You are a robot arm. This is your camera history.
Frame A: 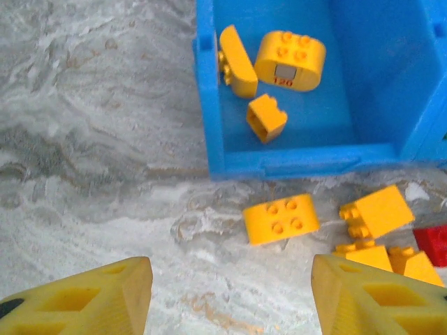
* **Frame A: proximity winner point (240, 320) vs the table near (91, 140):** Point (240, 320)
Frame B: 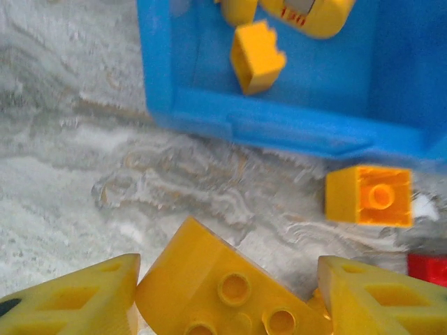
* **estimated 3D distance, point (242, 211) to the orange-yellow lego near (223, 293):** 10.6cm
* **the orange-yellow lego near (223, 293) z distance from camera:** 7.7cm
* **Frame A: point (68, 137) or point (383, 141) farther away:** Point (68, 137)
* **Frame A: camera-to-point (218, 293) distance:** 23.0cm
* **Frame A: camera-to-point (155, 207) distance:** 24.9cm
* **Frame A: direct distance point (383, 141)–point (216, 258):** 16.8cm
